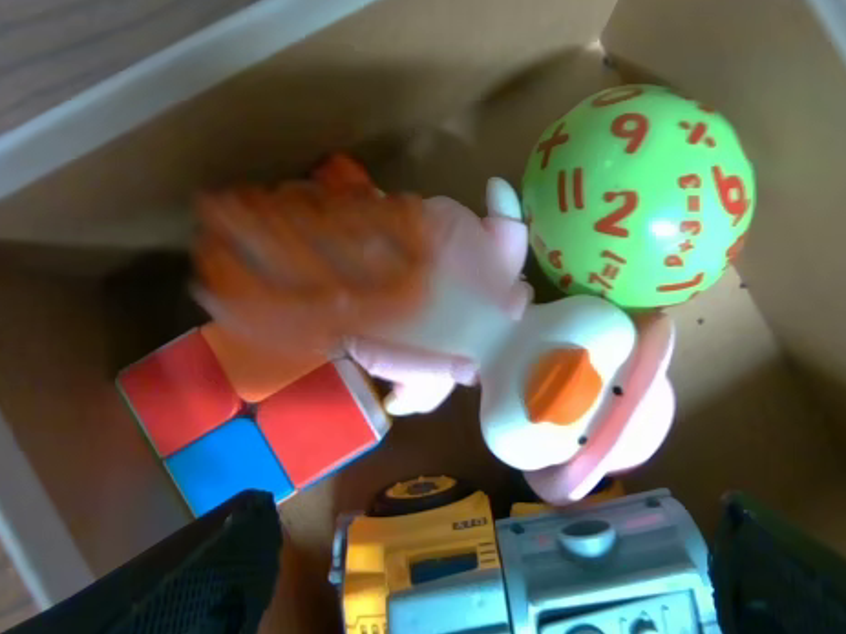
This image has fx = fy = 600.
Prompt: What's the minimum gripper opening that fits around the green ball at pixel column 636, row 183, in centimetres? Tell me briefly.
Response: Edge to edge, the green ball at pixel column 636, row 183 spans 5.8cm.

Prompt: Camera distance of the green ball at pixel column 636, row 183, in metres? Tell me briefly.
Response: The distance between the lens and the green ball at pixel column 636, row 183 is 0.142m.

